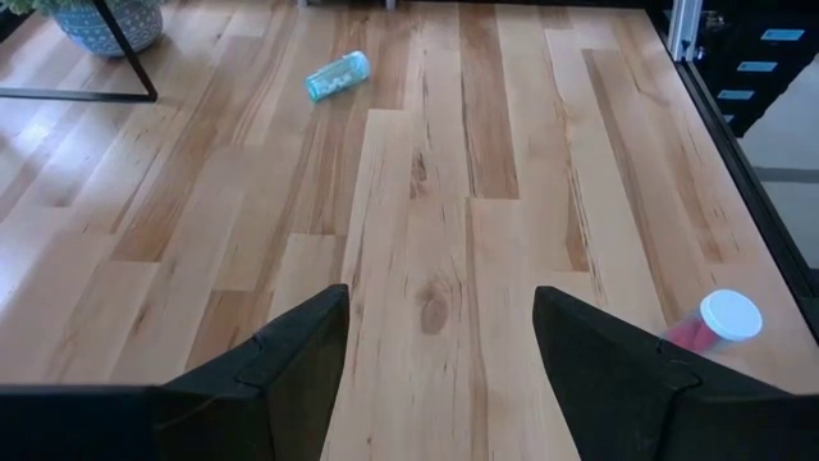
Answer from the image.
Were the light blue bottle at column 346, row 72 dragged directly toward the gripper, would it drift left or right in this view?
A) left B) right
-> B
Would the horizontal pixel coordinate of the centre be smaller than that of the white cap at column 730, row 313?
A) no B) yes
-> B
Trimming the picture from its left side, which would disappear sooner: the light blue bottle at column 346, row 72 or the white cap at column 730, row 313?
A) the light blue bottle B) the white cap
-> A
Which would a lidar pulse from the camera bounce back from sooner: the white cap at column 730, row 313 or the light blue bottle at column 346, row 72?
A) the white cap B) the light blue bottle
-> A
